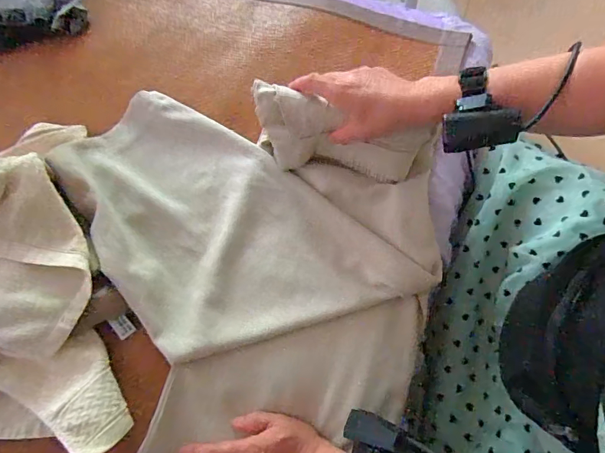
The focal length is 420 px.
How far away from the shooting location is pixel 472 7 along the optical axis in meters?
1.42

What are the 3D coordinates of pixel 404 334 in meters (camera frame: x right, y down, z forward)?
(0.130, 0.137, 0.525)

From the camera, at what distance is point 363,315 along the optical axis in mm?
523

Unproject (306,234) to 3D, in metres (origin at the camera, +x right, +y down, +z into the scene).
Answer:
(0.007, 0.010, 0.544)

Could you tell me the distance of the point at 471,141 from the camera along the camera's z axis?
0.40 metres

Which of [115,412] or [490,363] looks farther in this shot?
[490,363]

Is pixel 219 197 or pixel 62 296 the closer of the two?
pixel 62 296

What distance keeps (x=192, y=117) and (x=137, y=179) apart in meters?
0.12

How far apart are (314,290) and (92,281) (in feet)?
0.85

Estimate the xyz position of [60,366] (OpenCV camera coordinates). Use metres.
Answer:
(-0.268, 0.156, 0.489)

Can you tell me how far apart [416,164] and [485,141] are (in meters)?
0.14

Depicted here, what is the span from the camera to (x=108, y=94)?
64.5cm

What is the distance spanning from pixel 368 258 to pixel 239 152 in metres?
0.23

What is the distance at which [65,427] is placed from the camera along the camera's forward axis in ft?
1.48

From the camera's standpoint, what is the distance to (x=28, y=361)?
1.641 ft

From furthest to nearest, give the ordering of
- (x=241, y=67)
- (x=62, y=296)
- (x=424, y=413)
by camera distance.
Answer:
(x=241, y=67) > (x=424, y=413) > (x=62, y=296)

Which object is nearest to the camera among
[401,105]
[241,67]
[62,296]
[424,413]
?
[401,105]

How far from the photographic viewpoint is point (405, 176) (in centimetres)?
54.1

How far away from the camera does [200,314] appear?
0.51 metres

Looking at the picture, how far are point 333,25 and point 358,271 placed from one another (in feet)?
1.29

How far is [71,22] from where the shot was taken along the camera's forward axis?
2.199 feet

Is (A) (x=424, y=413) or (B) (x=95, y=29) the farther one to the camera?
(B) (x=95, y=29)

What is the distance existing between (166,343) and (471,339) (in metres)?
0.42
